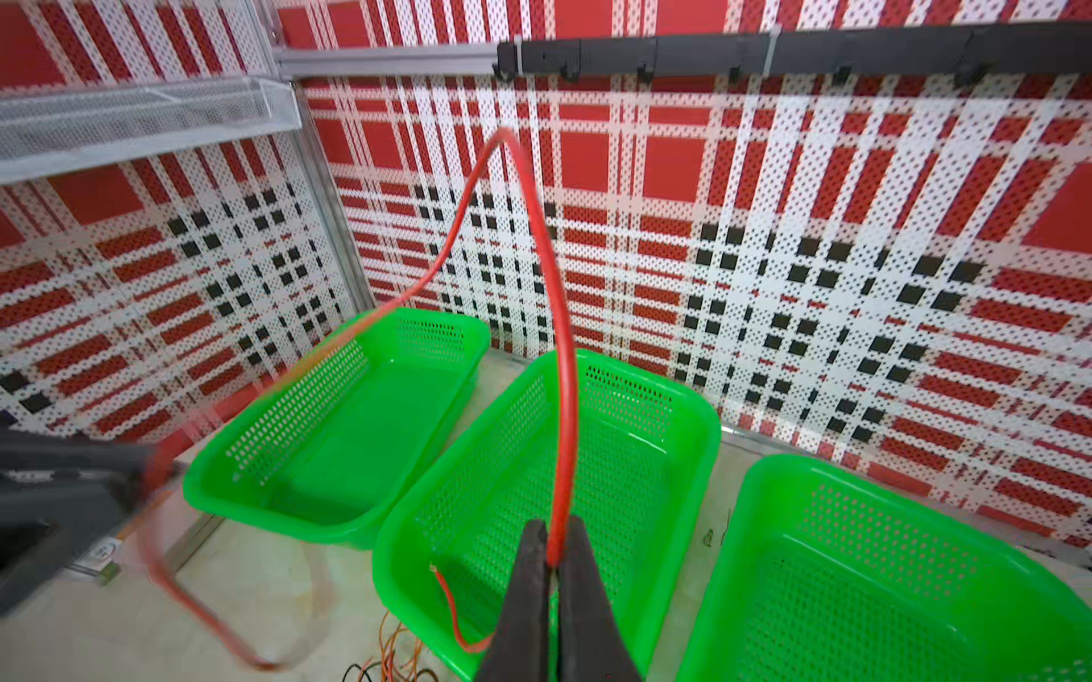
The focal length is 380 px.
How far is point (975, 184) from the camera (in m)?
0.351
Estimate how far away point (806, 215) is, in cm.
43.0
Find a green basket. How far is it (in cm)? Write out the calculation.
Position in the image: (309, 467)
Edges: (265, 528), (422, 310)
Size in pixels = √((422 - 265)² + (528 - 310)²) = 269 px
Real size ≈ 37.6 cm
Depth = focal length · real size / size in pixels = 380 · 37.6 / 269 = 53.1 cm
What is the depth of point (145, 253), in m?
0.546
